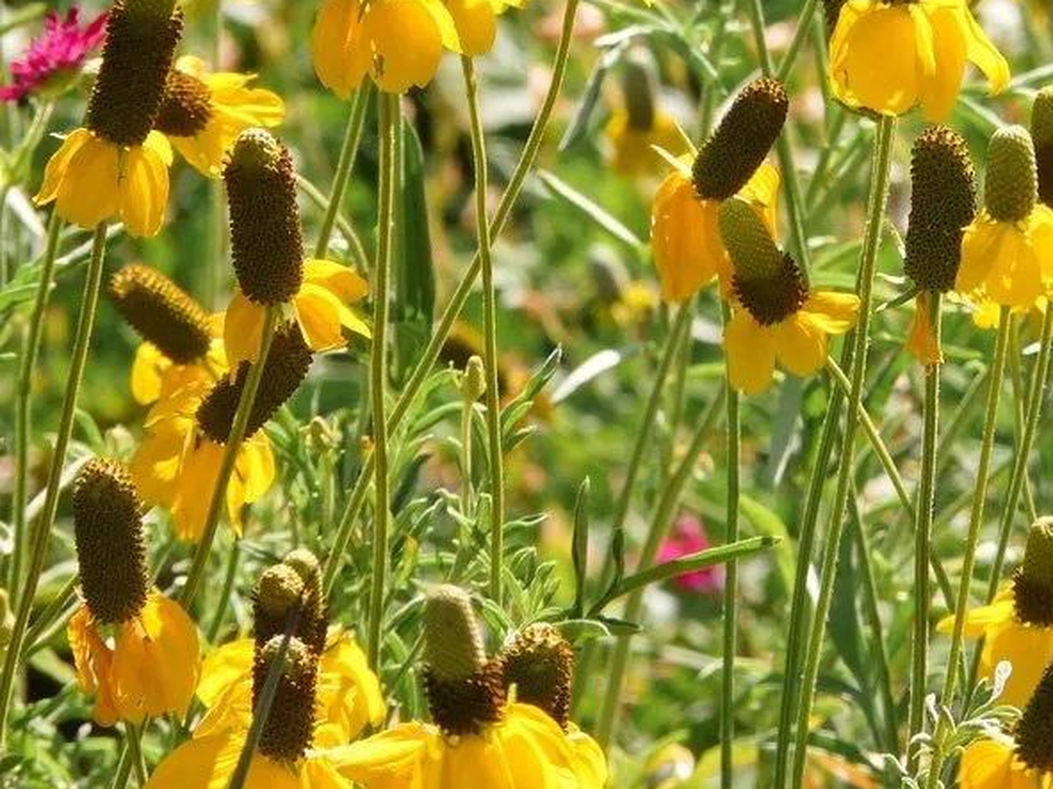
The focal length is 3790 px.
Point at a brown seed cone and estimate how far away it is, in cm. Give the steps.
Location: (264, 218)
Edges: (253, 129), (273, 305)
Apparent span = sqrt((273 - 253)**2 + (305 - 129)**2) = 177 px
Real span ~ 2.9 cm
Distance = focal length * real span / apparent span = 3790 * 2.9 / 177 = 62.1 cm
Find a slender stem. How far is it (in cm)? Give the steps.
Location: (378, 376)
Edges: (378, 665), (383, 98)
Apparent span = sqrt((383 - 378)**2 + (665 - 98)**2) = 567 px
Real span ~ 9.3 cm
Distance = focal length * real span / apparent span = 3790 * 9.3 / 567 = 62.2 cm
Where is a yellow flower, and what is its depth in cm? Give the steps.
Location: (464, 780)
Edges: (342, 773), (571, 775)
Apparent span = sqrt((571 - 342)**2 + (775 - 773)**2) = 229 px
Real span ~ 3.4 cm
Distance = focal length * real span / apparent span = 3790 * 3.4 / 229 = 56.3 cm
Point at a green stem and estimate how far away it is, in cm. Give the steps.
Location: (487, 349)
Edges: (465, 54), (505, 599)
Apparent span = sqrt((505 - 465)**2 + (599 - 54)**2) = 546 px
Real span ~ 9.1 cm
Distance = focal length * real span / apparent span = 3790 * 9.1 / 546 = 63.2 cm
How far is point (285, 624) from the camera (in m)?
0.572
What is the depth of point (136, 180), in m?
0.640
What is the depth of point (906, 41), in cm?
64.4
